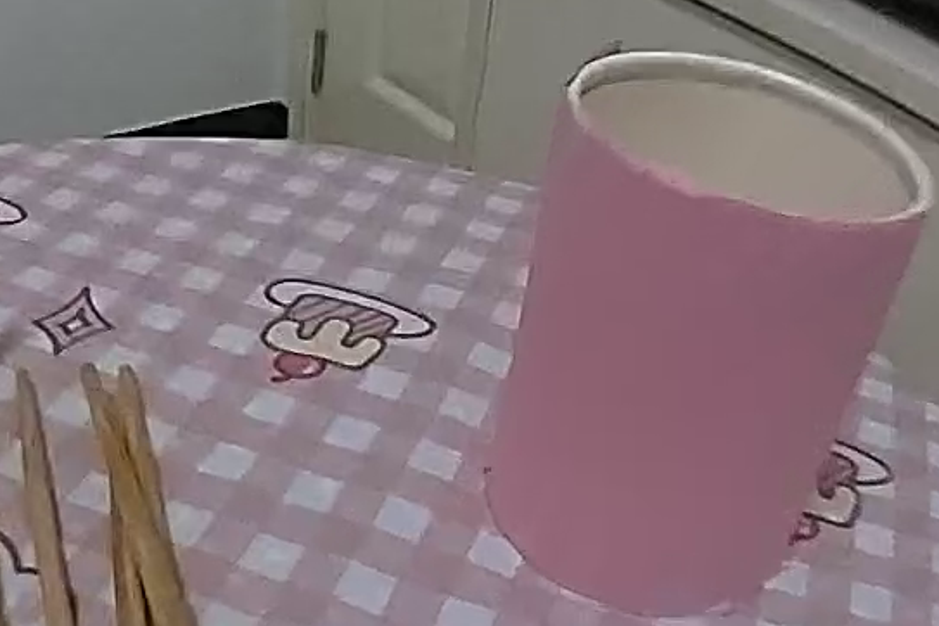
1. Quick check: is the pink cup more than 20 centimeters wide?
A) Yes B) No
B)
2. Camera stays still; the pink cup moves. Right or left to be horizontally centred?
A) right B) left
B)
